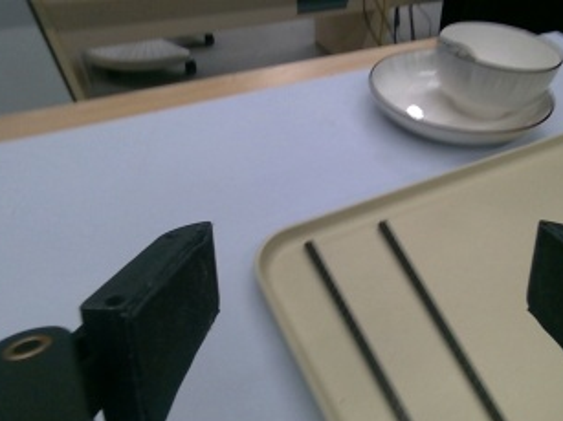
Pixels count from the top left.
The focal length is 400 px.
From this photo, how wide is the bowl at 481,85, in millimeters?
The width across the bowl at 481,85 works out to 101 millimeters.
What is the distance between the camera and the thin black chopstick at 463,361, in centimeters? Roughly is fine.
From the lens, the thin black chopstick at 463,361 is about 22 centimeters away.
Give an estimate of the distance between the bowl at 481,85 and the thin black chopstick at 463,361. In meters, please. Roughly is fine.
The segment joining the bowl at 481,85 and the thin black chopstick at 463,361 has a length of 0.24 meters.
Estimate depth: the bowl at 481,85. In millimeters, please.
Along the camera's viewing axis, the bowl at 481,85 is 344 millimeters out.
